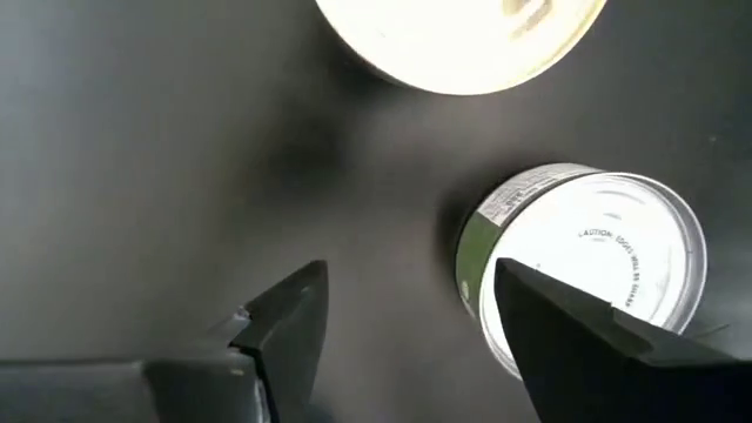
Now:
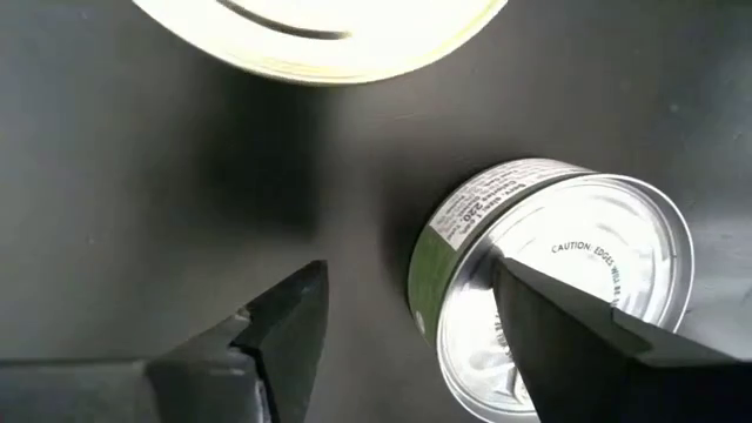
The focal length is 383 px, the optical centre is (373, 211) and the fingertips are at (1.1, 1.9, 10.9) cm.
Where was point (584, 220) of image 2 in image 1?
[606, 211]
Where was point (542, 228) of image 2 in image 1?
[569, 215]
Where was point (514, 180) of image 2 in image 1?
[549, 176]
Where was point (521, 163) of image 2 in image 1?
[556, 165]
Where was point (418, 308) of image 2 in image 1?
[463, 277]
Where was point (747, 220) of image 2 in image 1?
out of view
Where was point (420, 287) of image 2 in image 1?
[465, 259]
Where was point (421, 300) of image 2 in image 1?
[465, 270]
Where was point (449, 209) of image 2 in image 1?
[495, 198]
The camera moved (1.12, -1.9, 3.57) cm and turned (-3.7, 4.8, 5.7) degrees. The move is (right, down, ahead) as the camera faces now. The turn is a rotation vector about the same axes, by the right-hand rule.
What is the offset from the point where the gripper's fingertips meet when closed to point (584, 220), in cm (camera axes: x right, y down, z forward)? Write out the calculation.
In image 1: (606, 211)
Lens distortion: small
Without the rotation = (606, 211) rotated by (3.7, -4.8, -5.7) degrees = (563, 166)
Shift in y = 166 − 220 = -54 px
Pixels from centre = 166 − 211 = -45 px
Depth = (focal length × move down − pixels from centre × move ahead) ÷ shift = (383 × (-1.9) − (-45) × 3.57) ÷ (-54) = (-727.7 − (-160.65)) ÷ (-54) = -567.05 ÷ (-54) = 10.5 cm
Right of the camera = (x − centre x) × depth ÷ focal length = (584 − 373) × 10.5 ÷ 383 = 5.8 cm
Down from the camera = (y − centre y) × depth ÷ focal length = (220 − 211) × 10.5 ÷ 383 = 0.2 cm
From the fingertips = (right, down, depth) − fingertips = (5.8, 0.2, 10.5) − (1.1, 1.9, 10.9) = (4.7, -1.7, -0.4) cm
Between the fingers? maybe
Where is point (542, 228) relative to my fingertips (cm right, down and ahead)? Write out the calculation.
In image 1: (569, 215)
Lens distortion: small
Without the rotation = (569, 215) rotated by (3.7, -4.8, -5.7) degrees = (529, 173)
Shift in y = 173 − 228 = -55 px
Pixels from centre = 173 − 211 = -38 px
Depth = (focal length × move down − pixels from centre × move ahead) ÷ shift = (383 × (-1.9) − (-38) × 3.57) ÷ (-55) = (-727.7 − (-135.66)) ÷ (-55) = -592.04 ÷ (-55) = 10.8 cm
Right of the camera = (x − centre x) × depth ÷ focal length = (542 − 373) × 10.8 ÷ 383 = 4.8 cm
Down from the camera = (y − centre y) × depth ÷ focal length = (228 − 211) × 10.8 ÷ 383 = 0.5 cm
From the fingertips = (right, down, depth) − fingertips = (4.8, 0.5, 10.8) − (1.1, 1.9, 10.9) = (3.7, -1.4, -0.1) cm
Between the fingers? maybe
